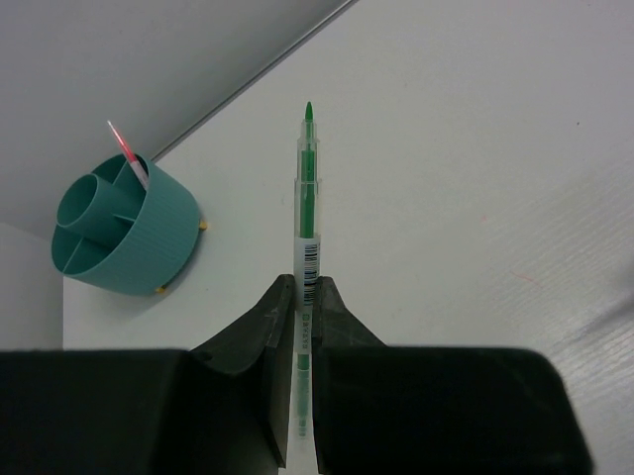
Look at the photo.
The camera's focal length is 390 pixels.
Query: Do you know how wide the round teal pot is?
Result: 148 mm.
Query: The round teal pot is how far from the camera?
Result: 366 mm.
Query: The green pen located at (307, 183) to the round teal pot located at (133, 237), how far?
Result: 291 mm.
